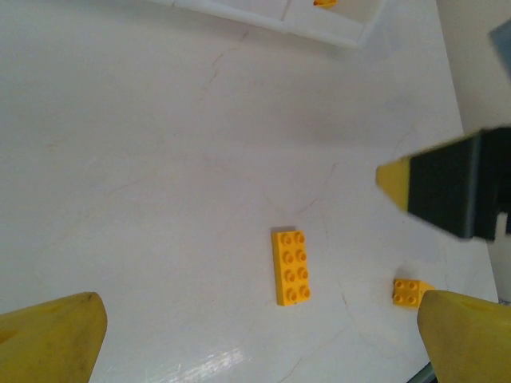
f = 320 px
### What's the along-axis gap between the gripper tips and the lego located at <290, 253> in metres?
0.157 m.

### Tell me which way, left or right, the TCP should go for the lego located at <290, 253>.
Right.

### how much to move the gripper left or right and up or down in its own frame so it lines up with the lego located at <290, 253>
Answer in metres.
0.028 m to the right; 0.098 m down.

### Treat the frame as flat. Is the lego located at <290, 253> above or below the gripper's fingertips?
Above.

